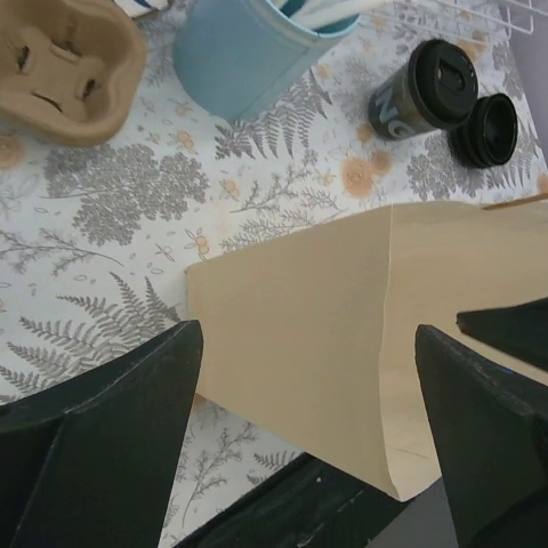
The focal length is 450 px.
Across the image, toward the black-lidded coffee cup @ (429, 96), which way does the bag @ (311, 314) need to go? Left or right?
Answer:
Right.
As the frame is displayed, does the bag @ (311, 314) sit down or up from the black-lidded coffee cup?
Answer:
Down.
When the bag @ (311, 314) is moved over to the black-lidded coffee cup, does it end up farther from the camera or closer to it?
Answer:
Farther.
